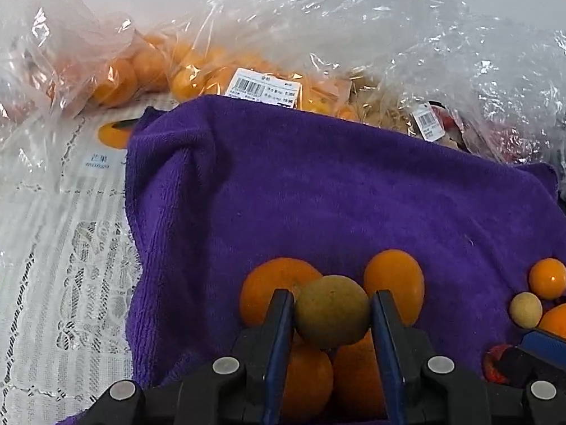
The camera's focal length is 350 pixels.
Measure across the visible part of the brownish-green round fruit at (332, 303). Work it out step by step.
True size ~ 2.6 cm
Endpoints: (330, 275), (336, 348)
Size in pixels = sqrt((336 - 330)**2 + (348 - 275)**2) = 73 px
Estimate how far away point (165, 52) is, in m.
0.254
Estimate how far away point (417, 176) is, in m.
0.280
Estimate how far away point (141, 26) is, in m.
0.275
